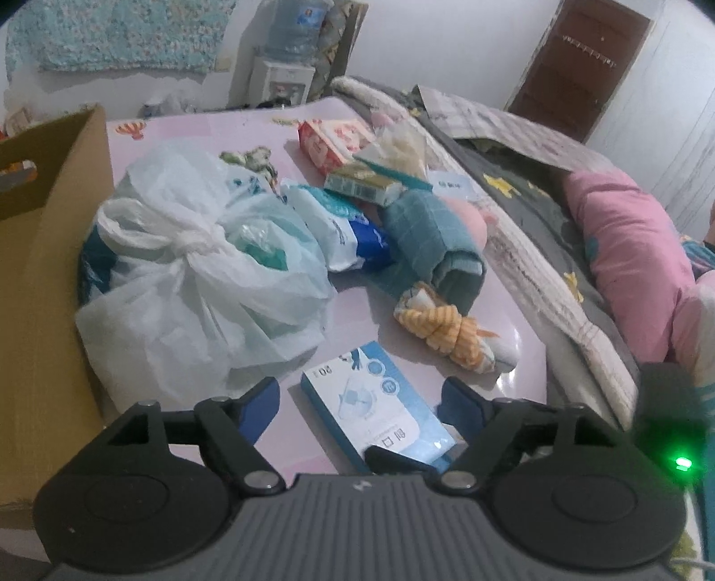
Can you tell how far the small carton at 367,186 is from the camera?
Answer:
about 13.4 inches
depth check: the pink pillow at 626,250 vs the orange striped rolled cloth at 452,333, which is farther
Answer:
the pink pillow
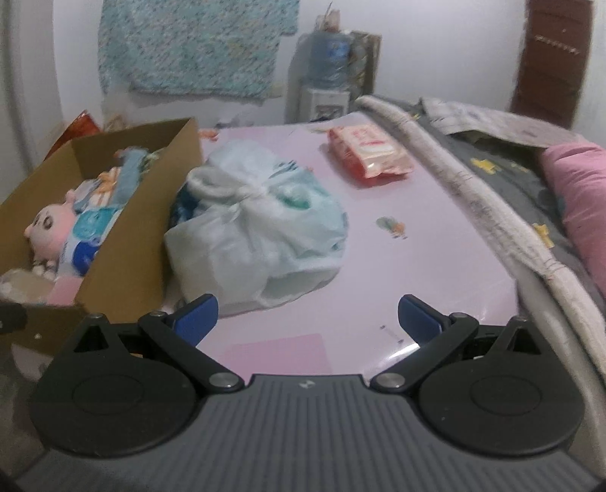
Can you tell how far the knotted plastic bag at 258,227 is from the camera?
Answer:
about 10.6 inches
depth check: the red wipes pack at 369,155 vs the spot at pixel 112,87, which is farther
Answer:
the spot at pixel 112,87
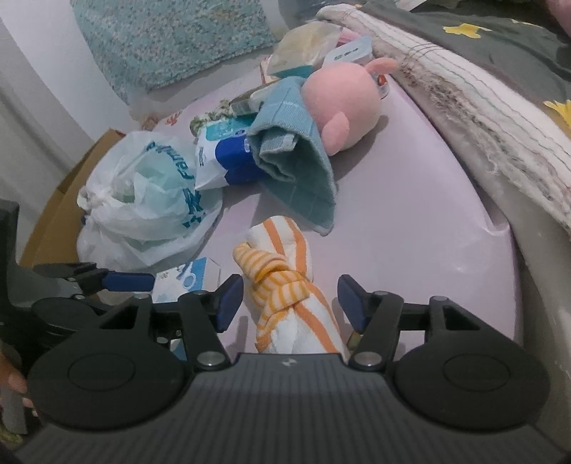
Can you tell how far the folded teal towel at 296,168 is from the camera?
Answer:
about 8.3 inches
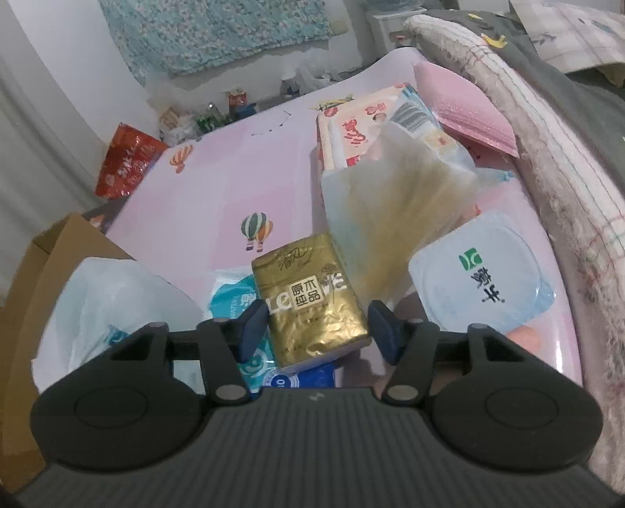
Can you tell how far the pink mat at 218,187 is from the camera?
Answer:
about 16.7 inches
